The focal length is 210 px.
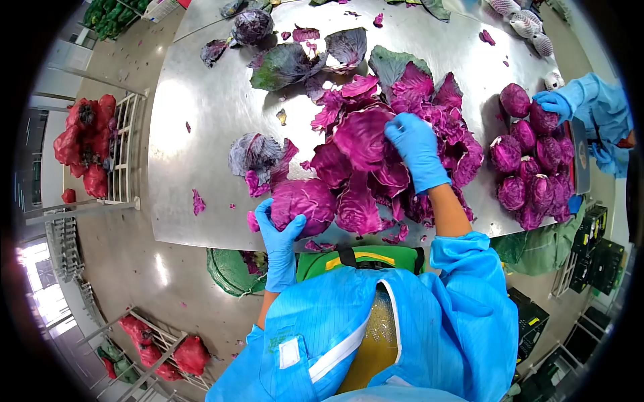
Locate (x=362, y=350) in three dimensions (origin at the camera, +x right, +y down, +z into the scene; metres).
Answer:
(0.036, 0.159, 0.167)

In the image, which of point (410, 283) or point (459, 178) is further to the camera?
point (459, 178)

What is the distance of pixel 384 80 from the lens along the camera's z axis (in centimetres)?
40.9

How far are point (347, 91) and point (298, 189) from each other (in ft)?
0.813

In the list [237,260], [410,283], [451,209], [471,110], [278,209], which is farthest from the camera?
[237,260]

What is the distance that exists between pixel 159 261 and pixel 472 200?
2246 mm

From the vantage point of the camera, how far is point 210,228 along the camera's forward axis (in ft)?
1.613

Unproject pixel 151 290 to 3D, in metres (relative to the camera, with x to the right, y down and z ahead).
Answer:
(-1.951, 1.035, 1.471)

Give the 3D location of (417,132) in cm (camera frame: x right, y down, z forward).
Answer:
(14.3, -10.2, 29.6)

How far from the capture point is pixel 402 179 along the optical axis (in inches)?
16.20

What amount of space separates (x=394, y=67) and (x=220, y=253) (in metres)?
0.837

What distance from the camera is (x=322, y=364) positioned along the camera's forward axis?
0.141 metres

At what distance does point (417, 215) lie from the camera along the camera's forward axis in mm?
443

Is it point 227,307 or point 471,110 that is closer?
point 471,110

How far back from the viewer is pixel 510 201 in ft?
1.228

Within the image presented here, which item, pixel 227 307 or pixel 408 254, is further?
pixel 227 307

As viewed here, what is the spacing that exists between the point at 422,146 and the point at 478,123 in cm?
30.4

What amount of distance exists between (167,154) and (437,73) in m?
0.811

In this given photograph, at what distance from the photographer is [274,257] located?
1.141 feet

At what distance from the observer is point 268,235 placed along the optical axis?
353mm

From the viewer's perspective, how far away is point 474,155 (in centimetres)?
37.4

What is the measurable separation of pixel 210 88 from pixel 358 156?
468mm

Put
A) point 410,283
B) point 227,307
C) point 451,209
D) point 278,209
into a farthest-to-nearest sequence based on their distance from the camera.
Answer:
point 227,307 > point 278,209 > point 451,209 > point 410,283
